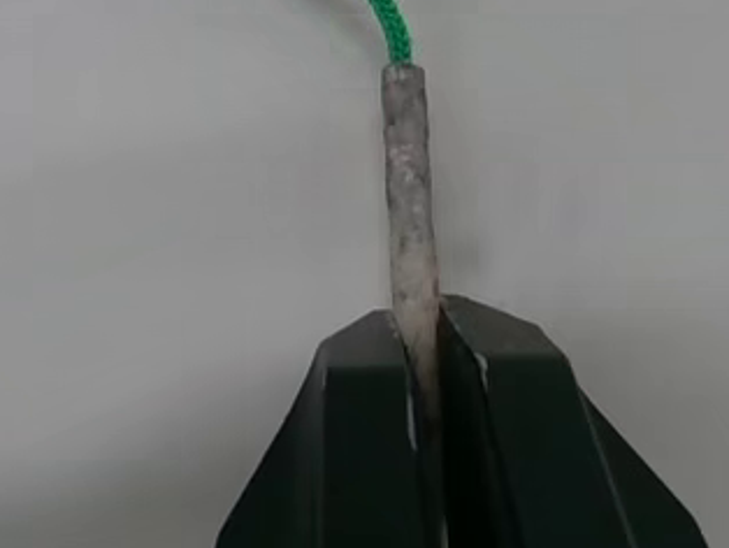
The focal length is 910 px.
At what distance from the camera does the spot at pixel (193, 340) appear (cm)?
10.2cm
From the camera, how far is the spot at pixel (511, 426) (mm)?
70mm
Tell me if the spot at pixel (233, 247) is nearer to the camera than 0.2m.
Yes
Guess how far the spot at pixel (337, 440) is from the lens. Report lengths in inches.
2.7in
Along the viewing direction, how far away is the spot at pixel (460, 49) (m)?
0.109m
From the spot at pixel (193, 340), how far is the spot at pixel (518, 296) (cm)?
3.7cm
